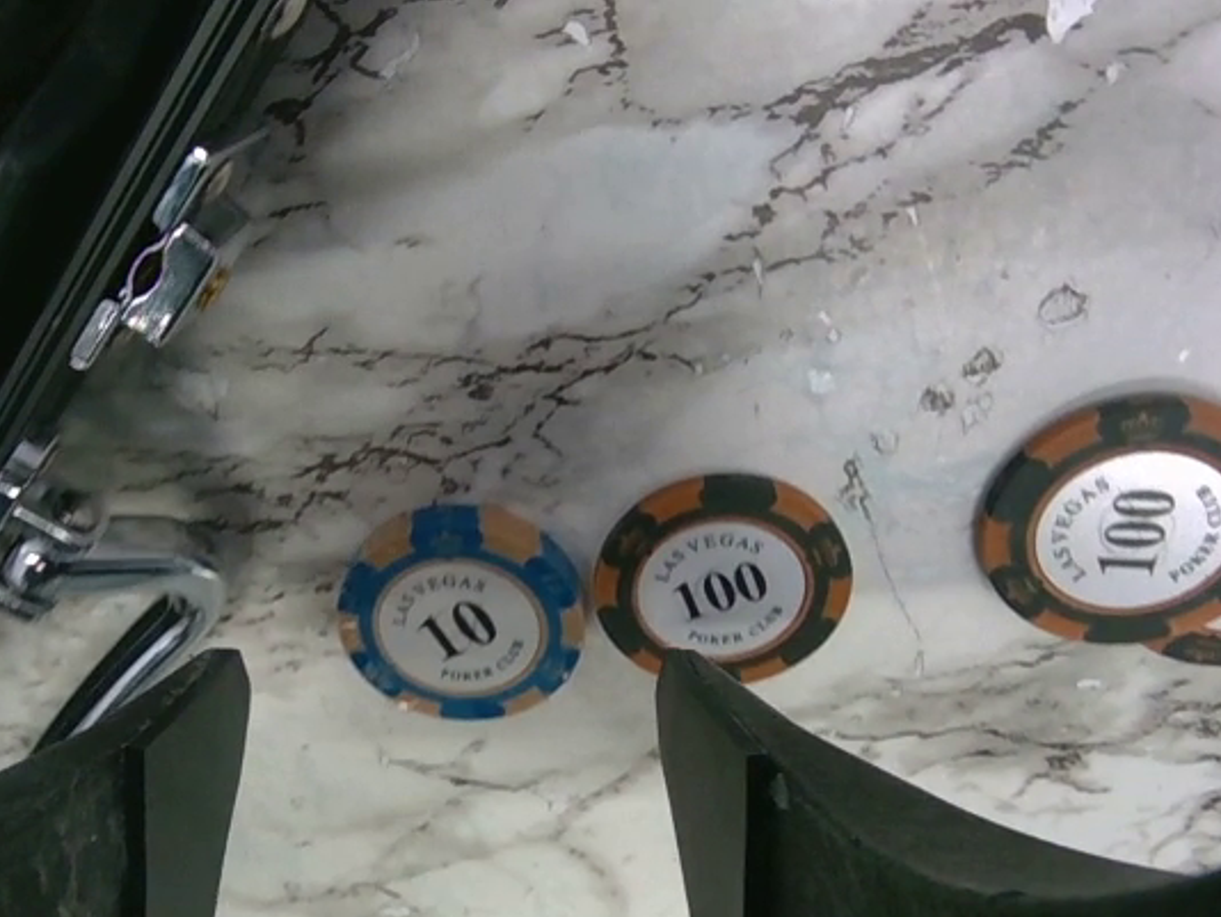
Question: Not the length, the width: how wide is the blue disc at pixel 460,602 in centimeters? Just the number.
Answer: 4.0

